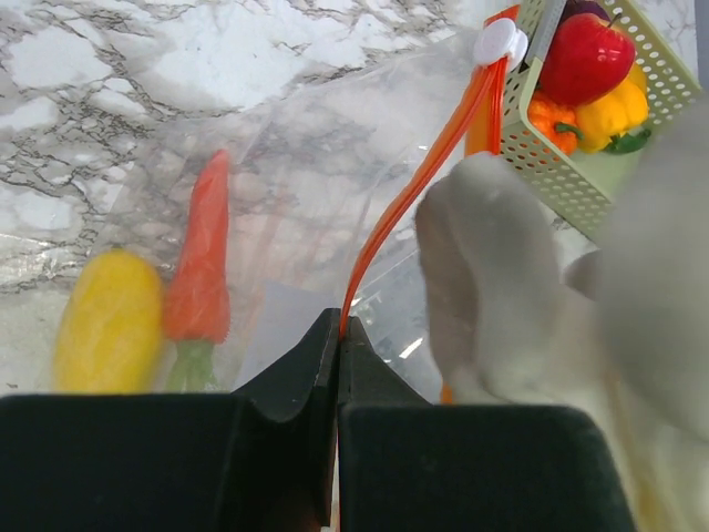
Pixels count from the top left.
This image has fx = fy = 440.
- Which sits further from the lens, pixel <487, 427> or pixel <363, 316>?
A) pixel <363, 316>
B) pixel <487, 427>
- A
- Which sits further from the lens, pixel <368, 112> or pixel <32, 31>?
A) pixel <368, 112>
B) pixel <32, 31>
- A
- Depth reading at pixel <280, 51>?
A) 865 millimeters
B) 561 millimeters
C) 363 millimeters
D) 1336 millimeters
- C
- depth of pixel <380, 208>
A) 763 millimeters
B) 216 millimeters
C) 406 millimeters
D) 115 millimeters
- C
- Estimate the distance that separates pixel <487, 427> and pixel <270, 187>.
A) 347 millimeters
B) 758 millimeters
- A
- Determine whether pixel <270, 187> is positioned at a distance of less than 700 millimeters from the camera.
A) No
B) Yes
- B
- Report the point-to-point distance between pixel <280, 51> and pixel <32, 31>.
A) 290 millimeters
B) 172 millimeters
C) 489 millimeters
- B
